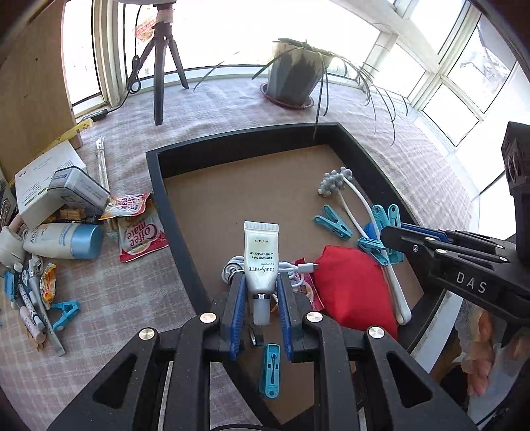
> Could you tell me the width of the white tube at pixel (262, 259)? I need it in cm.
2.0 centimetres
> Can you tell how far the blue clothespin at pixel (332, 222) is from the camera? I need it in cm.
24.6 centimetres, roughly.
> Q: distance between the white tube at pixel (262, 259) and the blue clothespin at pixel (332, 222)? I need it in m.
Best guess: 0.152 metres.
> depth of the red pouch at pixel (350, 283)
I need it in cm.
Looks like 17.8 centimetres.
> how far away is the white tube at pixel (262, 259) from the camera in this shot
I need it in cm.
The white tube at pixel (262, 259) sits about 12.6 centimetres away.
